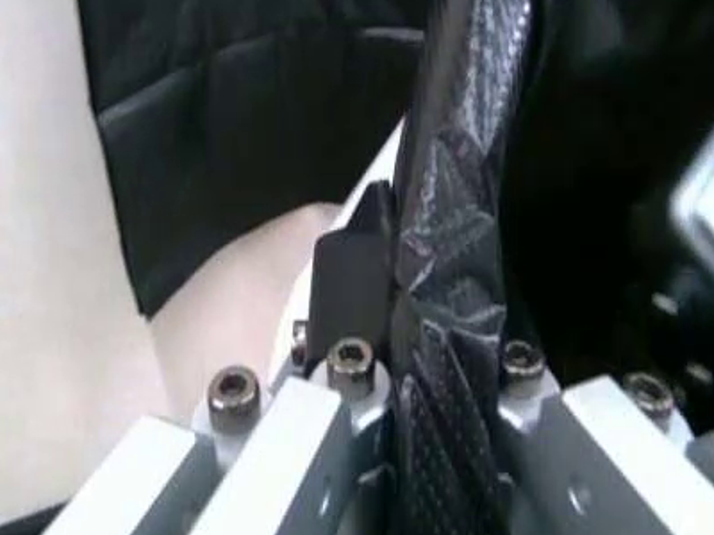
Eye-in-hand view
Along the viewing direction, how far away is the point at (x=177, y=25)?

Somewhere near 360 millimeters.

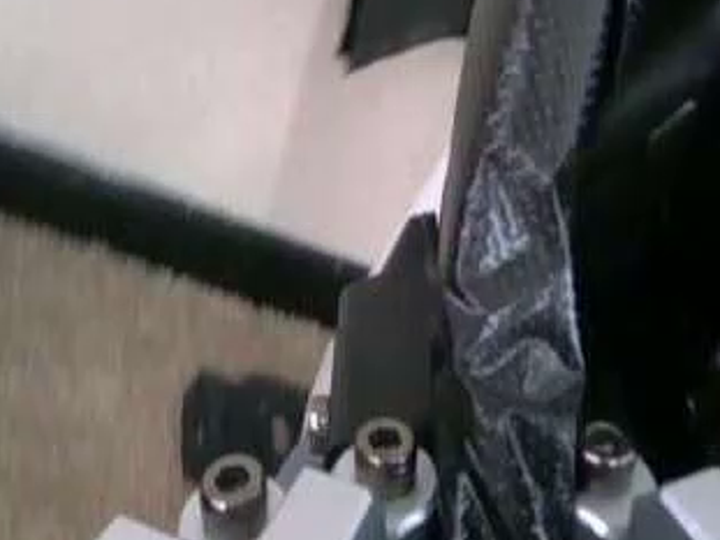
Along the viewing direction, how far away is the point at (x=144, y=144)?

Somewhere near 454 millimeters.

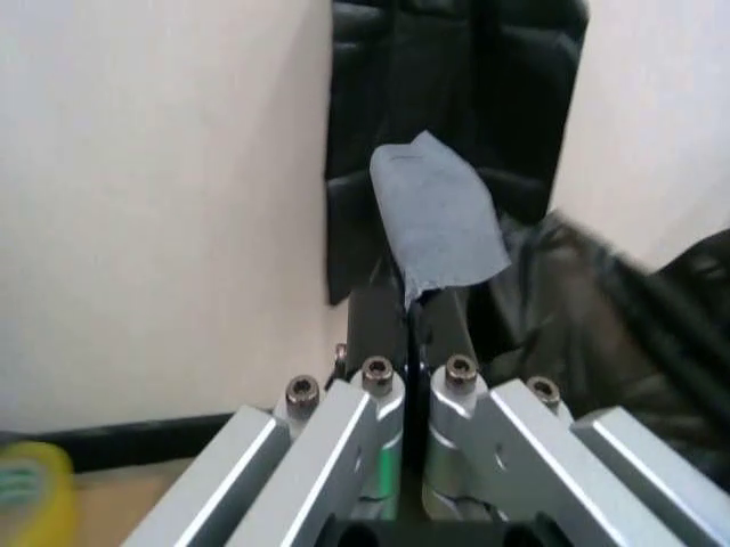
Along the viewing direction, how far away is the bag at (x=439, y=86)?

Somewhere near 396 millimeters.

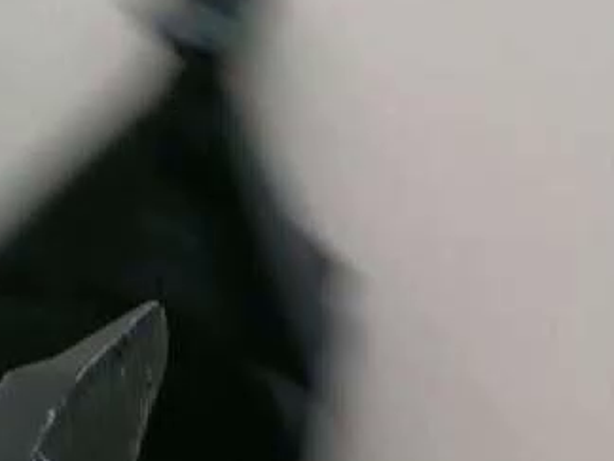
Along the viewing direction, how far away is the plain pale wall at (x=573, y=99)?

Somewhere near 352 millimeters.

